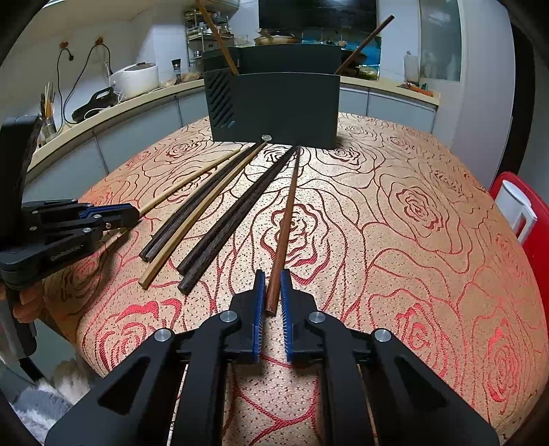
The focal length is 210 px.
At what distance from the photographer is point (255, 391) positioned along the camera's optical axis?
0.262 feet

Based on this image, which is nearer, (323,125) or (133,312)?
(133,312)

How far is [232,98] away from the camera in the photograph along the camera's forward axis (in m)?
0.278

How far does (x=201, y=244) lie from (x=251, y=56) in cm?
30.0

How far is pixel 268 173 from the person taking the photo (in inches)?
9.14

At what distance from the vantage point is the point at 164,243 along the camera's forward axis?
15.3 cm

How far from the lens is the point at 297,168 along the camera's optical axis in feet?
0.799

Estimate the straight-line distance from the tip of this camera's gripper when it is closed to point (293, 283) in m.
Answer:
0.012

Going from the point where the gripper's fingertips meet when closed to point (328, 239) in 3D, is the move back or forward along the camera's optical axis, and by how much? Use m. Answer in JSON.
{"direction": "forward", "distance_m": 0.028}

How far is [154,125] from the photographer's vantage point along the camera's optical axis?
27.33 inches

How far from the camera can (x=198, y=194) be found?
0.199 metres

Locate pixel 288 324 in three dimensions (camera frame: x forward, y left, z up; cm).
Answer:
(7.8, -0.6, -4.0)

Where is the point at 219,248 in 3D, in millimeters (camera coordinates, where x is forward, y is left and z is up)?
(154, 40, -18)

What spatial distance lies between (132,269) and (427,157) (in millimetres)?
448

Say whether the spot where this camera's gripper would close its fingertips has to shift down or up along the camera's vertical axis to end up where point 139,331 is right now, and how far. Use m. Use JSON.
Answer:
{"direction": "down", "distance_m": 0.030}

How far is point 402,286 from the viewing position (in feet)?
0.397

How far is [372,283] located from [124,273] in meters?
0.185

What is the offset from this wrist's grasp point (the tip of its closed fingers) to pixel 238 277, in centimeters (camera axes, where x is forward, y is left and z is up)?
(0.6, 2.4, 0.2)

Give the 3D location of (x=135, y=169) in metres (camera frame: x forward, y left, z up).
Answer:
(0.285, 0.226, 0.092)

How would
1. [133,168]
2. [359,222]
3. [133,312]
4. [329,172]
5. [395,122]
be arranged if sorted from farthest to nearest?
[395,122] → [133,168] → [329,172] → [359,222] → [133,312]

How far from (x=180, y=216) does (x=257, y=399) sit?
15.5 cm

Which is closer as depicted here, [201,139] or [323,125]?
[323,125]

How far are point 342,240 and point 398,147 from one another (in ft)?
0.938

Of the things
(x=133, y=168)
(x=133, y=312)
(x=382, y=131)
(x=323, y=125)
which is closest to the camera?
(x=133, y=312)

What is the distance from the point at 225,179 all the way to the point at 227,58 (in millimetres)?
190

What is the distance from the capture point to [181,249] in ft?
0.507
